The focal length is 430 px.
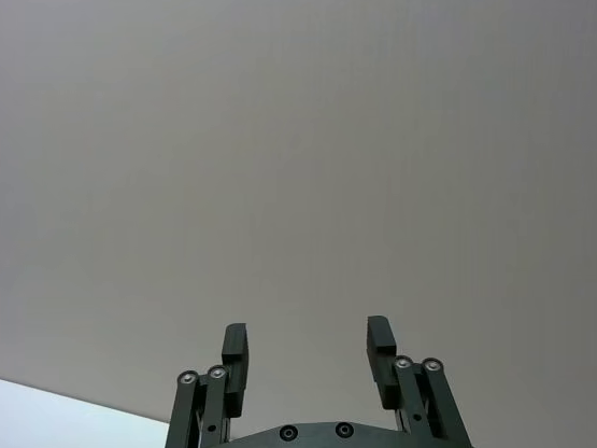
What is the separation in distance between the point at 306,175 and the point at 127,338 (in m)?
0.262

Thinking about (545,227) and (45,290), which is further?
(45,290)

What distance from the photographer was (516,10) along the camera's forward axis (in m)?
0.264

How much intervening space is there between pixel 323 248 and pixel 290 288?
4.7 centimetres

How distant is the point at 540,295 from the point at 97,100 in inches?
15.96

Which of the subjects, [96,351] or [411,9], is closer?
[411,9]

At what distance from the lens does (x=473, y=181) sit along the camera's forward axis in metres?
0.292

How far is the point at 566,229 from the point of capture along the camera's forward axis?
277mm

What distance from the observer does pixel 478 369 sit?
1.035 ft

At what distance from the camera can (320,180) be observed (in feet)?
1.093

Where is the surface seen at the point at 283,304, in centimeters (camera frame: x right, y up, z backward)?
(-1.3, -6.9, -36.6)

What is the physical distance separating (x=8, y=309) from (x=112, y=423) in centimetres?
19.2

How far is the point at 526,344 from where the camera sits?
0.300m

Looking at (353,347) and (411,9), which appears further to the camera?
(353,347)

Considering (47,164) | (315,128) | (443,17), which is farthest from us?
(47,164)

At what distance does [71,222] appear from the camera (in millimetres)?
433

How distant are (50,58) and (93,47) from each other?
5.4 cm

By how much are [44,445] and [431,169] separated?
0.423 meters

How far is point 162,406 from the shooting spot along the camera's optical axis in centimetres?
43.7

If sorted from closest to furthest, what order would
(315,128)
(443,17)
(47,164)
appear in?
(443,17), (315,128), (47,164)

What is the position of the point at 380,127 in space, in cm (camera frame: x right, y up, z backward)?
(6.0, 7.1, -30.8)

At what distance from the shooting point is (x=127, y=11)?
0.364 meters

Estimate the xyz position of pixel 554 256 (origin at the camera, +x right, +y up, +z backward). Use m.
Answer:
(0.171, -0.022, -0.282)
